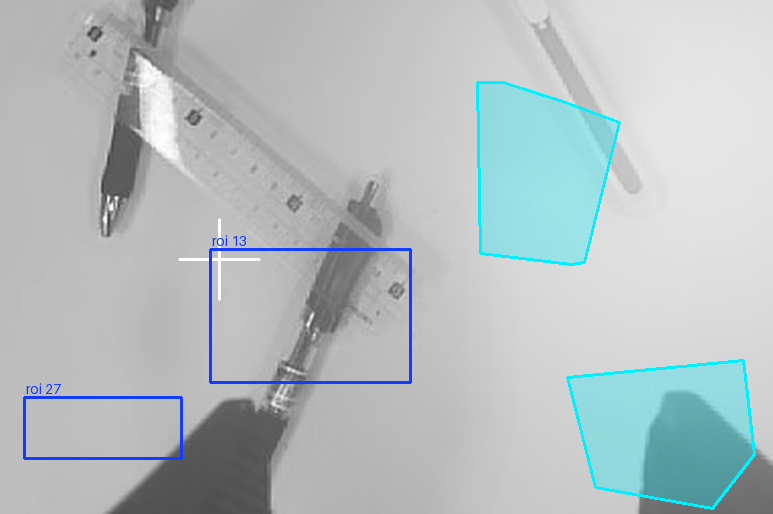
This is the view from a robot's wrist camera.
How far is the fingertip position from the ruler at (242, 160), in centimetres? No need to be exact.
It measures 26 cm.
